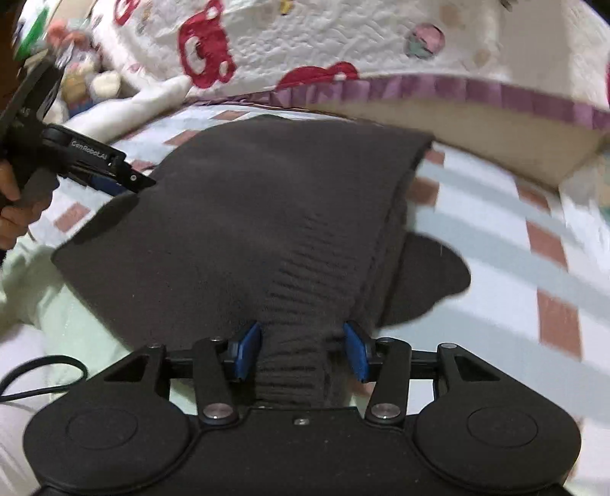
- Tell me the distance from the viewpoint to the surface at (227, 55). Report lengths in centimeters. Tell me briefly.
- It's roughly 52.6 cm from the lens.
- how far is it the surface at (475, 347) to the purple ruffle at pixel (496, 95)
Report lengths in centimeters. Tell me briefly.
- Looks like 41.7 cm.
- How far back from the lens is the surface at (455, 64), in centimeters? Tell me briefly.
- 33.7 cm.
